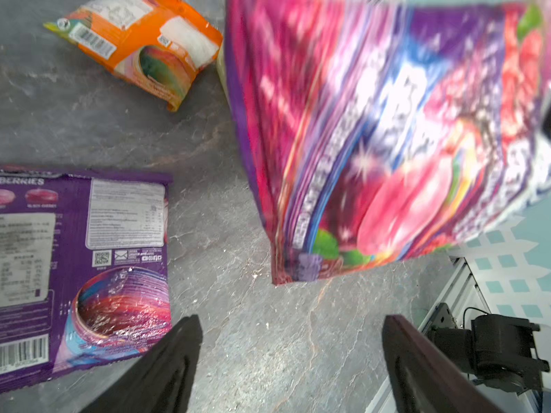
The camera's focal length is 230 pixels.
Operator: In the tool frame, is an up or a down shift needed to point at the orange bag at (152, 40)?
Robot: up
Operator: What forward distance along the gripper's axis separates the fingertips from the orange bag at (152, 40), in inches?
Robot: 10.2
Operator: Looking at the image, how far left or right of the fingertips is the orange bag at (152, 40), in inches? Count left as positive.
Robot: 6.3
